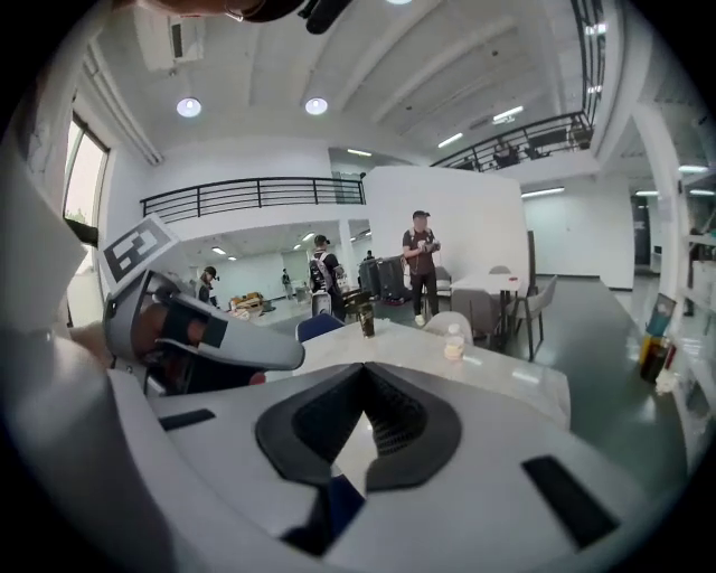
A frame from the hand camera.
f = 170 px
farther from lens, the surface at (404, 153) or the surface at (394, 221) - The surface at (404, 153).
the surface at (365, 271) distance from viewpoint - 14.5 ft.
the surface at (442, 253) z-depth - 10.3 ft.
the surface at (241, 146) camera distance - 10.3 ft.
the surface at (392, 328) camera range - 3.3 ft.
direct distance the surface at (365, 271)–the surface at (392, 328) - 11.4 ft.
range to the surface at (461, 310) - 4.5 ft.
